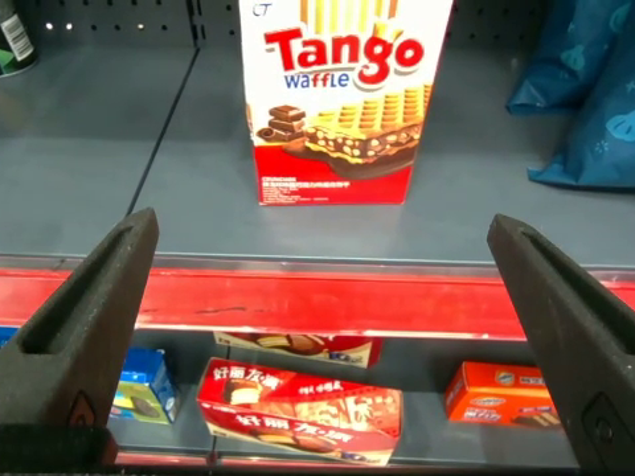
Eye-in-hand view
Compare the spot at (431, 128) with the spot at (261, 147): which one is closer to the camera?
The spot at (261, 147), it seems.
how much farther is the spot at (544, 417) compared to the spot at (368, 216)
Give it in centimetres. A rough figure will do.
29 centimetres more distance.
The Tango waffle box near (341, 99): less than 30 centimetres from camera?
Yes
